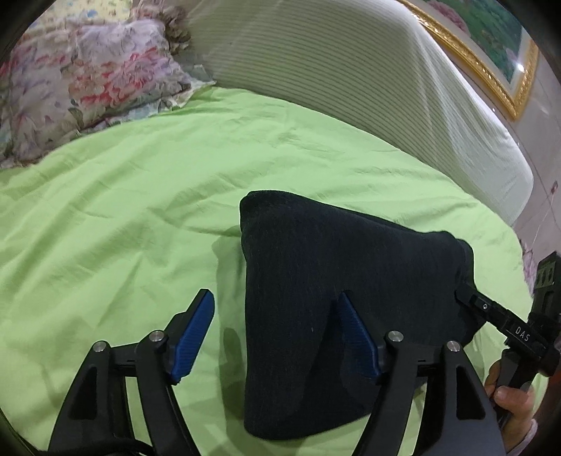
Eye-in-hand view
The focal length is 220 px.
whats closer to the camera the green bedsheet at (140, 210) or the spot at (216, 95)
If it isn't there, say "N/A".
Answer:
green bedsheet at (140, 210)
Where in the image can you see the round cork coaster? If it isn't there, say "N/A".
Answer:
N/A
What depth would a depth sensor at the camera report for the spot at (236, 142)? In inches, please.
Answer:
11.3
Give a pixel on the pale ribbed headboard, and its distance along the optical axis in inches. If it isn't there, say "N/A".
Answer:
(350, 77), 13.1 inches
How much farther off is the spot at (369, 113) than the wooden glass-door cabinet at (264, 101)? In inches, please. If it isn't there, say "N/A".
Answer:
N/A
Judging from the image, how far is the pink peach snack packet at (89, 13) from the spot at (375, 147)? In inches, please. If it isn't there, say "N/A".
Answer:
N/A
